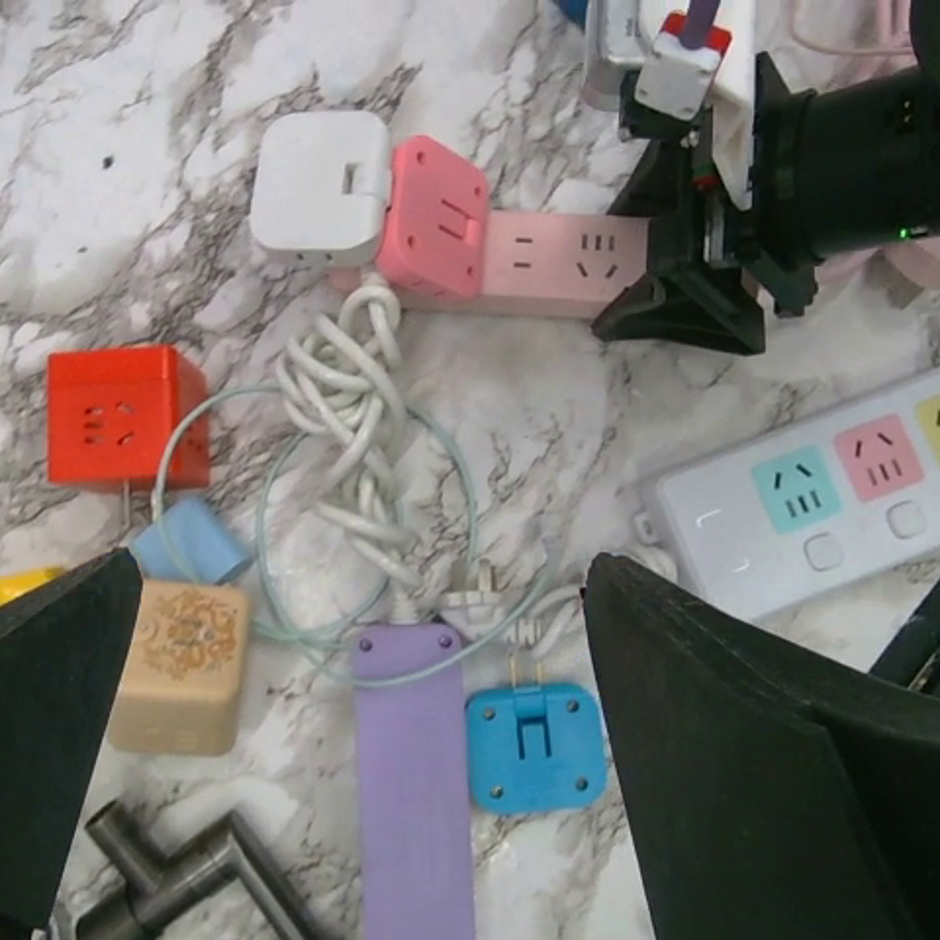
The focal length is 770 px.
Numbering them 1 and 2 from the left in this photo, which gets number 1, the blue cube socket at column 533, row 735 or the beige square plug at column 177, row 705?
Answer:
The beige square plug
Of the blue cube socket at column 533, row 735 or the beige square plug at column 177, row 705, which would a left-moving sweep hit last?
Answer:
The beige square plug
